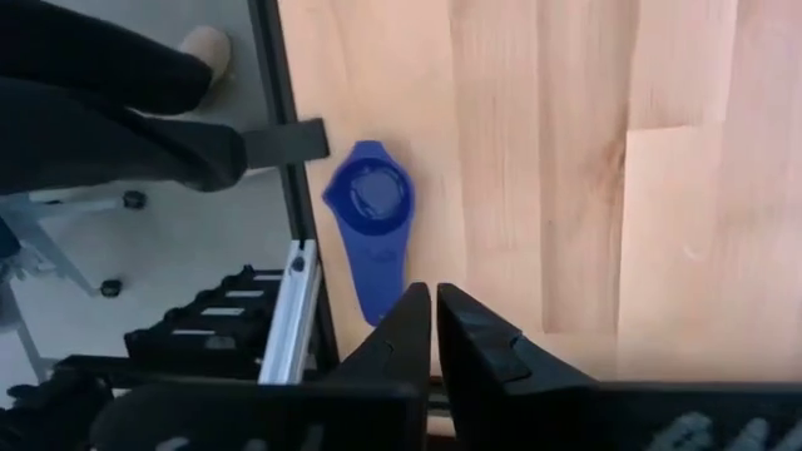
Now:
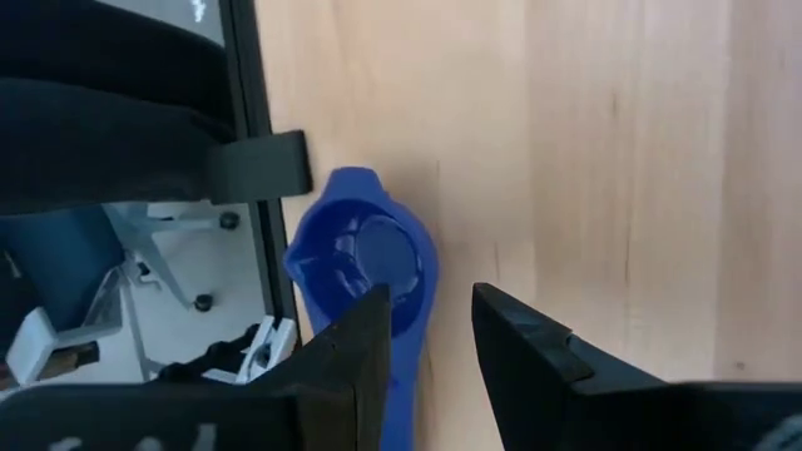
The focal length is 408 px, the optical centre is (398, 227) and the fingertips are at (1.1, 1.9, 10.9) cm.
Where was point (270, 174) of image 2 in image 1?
[302, 147]
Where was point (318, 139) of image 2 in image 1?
[331, 123]
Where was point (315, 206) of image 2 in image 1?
[343, 164]
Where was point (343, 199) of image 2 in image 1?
[363, 158]
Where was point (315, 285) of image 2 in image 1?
[342, 211]
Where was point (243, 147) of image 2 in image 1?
[282, 128]
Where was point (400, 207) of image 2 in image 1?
[396, 161]
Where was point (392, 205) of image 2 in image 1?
[393, 160]
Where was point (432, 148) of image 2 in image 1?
[404, 130]
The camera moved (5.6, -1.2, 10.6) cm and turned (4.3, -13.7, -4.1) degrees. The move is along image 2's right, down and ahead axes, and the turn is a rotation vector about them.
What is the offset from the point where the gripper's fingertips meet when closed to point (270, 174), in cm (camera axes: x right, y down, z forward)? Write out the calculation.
In image 1: (302, 147)
Lens distortion: small
Without the rotation = (302, 147) rotated by (-4.3, 13.7, 4.1) degrees = (406, 177)
Shift in x = 406 - 270 = 136 px
Pixels from centre = 406 - 398 = 8 px
Depth = (focal length * move right - pixels from centre * move ahead) / shift = (408 * 5.6 - 8 * 10.6) / 136 = (2284.8 - 84.8) / 136 = 2200 / 136 = 16.2 cm
Right of the camera = (x - centre x) * depth / focal length = (270 - 398) * 16.2 / 408 = -5.1 cm
Down from the camera = (y - centre y) * depth / focal length = (174 - 227) * 16.2 / 408 = -2.1 cm
Offset = (right, down, depth) - fingertips = (-5.1, -2.1, 16.2) - (1.1, 1.9, 10.9) = (-6.2, -4.0, 5.3) cm
Between the fingers? no
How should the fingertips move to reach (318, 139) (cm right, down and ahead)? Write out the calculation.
In image 1: (331, 123)
Lens distortion: small
Without the rotation = (331, 123) rotated by (-4.3, 13.7, 4.1) degrees = (436, 155)
Shift in x = 436 - 318 = 118 px
Pixels from centre = 436 - 398 = 38 px
Depth = (focal length * move right - pixels from centre * move ahead) / shift = (408 * 5.6 - 38 * 10.6) / 118 = (2284.8 - 402.8) / 118 = 1882 / 118 = 15.9 cm
Right of the camera = (x - centre x) * depth / focal length = (318 - 398) * 15.9 / 408 = -3.1 cm
Down from the camera = (y - centre y) * depth / focal length = (139 - 227) * 15.9 / 408 = -3.4 cm
Offset = (right, down, depth) - fingertips = (-3.1, -3.4, 15.9) - (1.1, 1.9, 10.9) = (-4.2, -5.3, 5.0) cm
Between the fingers? no
